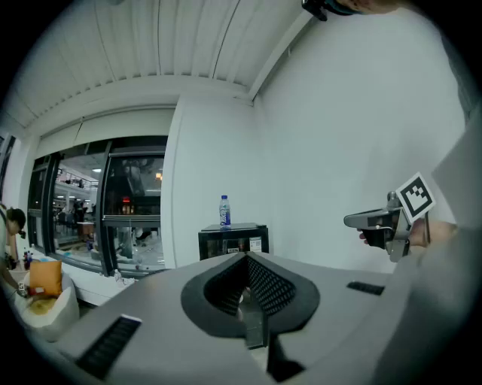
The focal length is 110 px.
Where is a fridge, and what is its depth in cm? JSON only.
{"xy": [231, 239], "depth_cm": 57.0}
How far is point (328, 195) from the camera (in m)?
0.62
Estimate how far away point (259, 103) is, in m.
1.30
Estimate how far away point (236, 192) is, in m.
1.11
